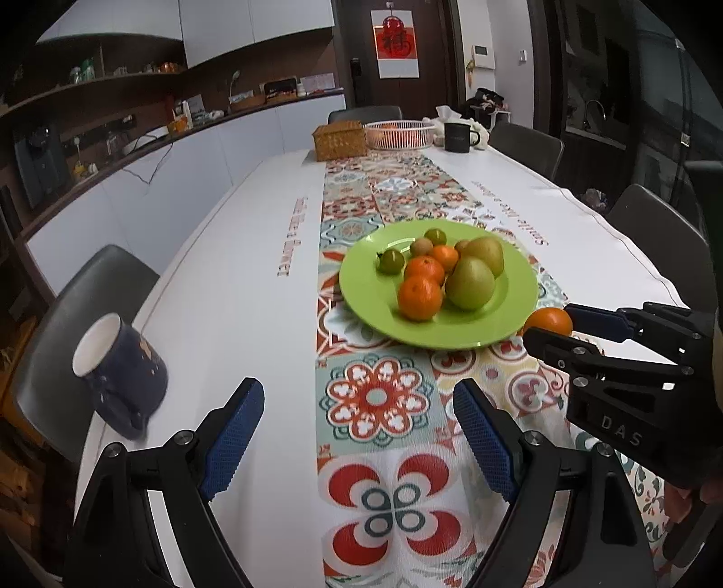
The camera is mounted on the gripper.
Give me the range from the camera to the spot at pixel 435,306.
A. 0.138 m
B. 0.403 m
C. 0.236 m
C

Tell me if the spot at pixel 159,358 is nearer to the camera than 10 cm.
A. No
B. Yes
A

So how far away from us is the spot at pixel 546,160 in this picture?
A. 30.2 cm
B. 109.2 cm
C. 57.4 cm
C

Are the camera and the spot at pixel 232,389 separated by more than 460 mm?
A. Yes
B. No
B

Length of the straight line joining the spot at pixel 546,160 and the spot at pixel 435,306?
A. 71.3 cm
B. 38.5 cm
A

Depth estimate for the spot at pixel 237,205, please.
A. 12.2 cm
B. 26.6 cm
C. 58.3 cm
C

